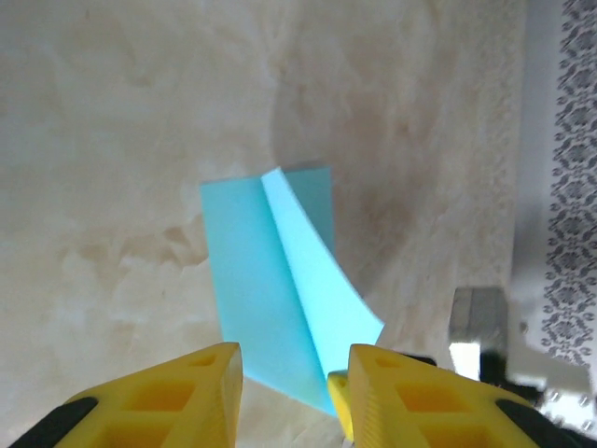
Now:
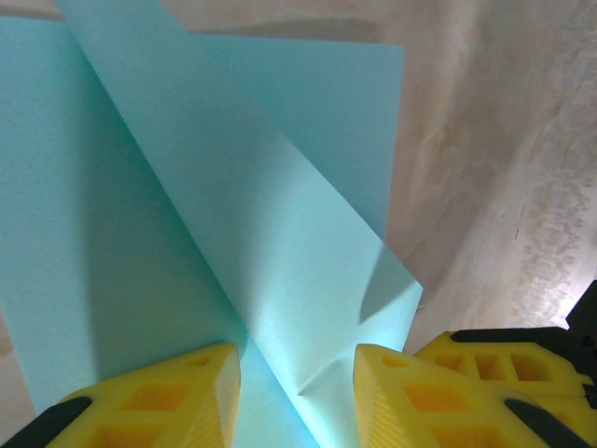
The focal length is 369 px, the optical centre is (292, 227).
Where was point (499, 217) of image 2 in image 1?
[413, 263]
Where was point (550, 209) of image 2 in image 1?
[452, 269]
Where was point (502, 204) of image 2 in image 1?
[414, 256]
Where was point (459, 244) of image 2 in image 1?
[389, 271]
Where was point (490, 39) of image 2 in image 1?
[397, 173]
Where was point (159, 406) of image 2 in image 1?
on the gripper
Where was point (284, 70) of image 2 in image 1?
[316, 181]
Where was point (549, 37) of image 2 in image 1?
[432, 173]
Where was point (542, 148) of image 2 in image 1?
[438, 229]
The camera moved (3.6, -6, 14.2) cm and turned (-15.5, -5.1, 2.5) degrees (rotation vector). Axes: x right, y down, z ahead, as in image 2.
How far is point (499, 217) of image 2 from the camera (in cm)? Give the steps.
Match in image 1: (413, 263)
Lens distortion: small
Without the rotation = (413, 263) rotated by (15.5, 5.1, -2.5) degrees = (452, 156)
Shift in y = 156 - 217 = -61 px
Pixels from centre = 156 - 227 = -71 px
Depth = (focal length * move down - pixels from centre * move ahead) / shift = (369 * (-6) - (-71) * 14.2) / (-61) = (-2214 - (-1008.2)) / (-61) = -1205.8 / (-61) = 19.8 cm
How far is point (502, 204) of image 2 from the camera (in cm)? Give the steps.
Match in image 1: (414, 256)
Lens distortion: small
Without the rotation = (414, 256) rotated by (15.5, 5.1, -2.5) degrees = (453, 148)
Shift in y = 148 - 204 = -56 px
Pixels from centre = 148 - 227 = -79 px
Depth = (focal length * move down - pixels from centre * move ahead) / shift = (369 * (-6) - (-79) * 14.2) / (-56) = (-2214 - (-1121.8)) / (-56) = -1092.2 / (-56) = 19.5 cm
